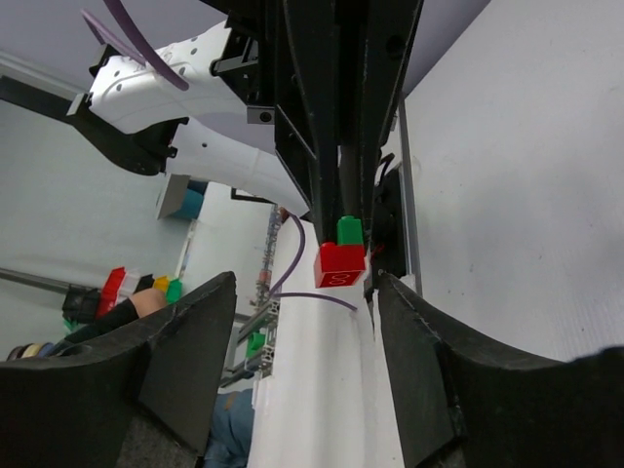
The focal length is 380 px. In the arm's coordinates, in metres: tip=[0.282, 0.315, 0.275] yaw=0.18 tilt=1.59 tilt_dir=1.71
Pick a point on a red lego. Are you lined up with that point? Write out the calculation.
Red lego: at (338, 263)
Where the gripper would land, going straight down: (320, 284)
Offset right in the image ≈ 0.019 m
Offset up in the image ≈ -0.003 m
Image right, in the arm's axes = (cos(yaw), sin(yaw)) = (cos(0.18), sin(0.18)) = (0.984, 0.179)
Image up, in the arm's axes = (-sin(yaw), cos(yaw)) = (-0.179, 0.984)
Move = offset right × image right + offset up × image up = 0.019 × (0.984, 0.179) + (-0.003) × (-0.179, 0.984) = (0.019, 0.000) m
Goal = tip + move = (0.282, 0.315) + (0.019, 0.000) = (0.301, 0.315) m
Distance to move = √(0.019² + 0.000²) = 0.019 m
Lined up (within 0.02 m)? 0.019 < 0.02, so yes
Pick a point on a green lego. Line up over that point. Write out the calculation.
Green lego: at (349, 226)
Where the gripper would land, going straight down: (320, 284)
Offset right in the image ≈ 0.025 m
Offset up in the image ≈ 0.010 m
Image right, in the arm's axes = (cos(yaw), sin(yaw)) = (cos(0.18), sin(0.18)) = (0.984, 0.179)
Image up, in the arm's axes = (-sin(yaw), cos(yaw)) = (-0.179, 0.984)
Move = offset right × image right + offset up × image up = 0.025 × (0.984, 0.179) + 0.010 × (-0.179, 0.984) = (0.023, 0.014) m
Goal = tip + move = (0.282, 0.315) + (0.023, 0.014) = (0.305, 0.329) m
Distance to move = √(0.023² + 0.014²) = 0.027 m
Lined up already (within 0.02 m)? 0.027 ≥ 0.02, so no
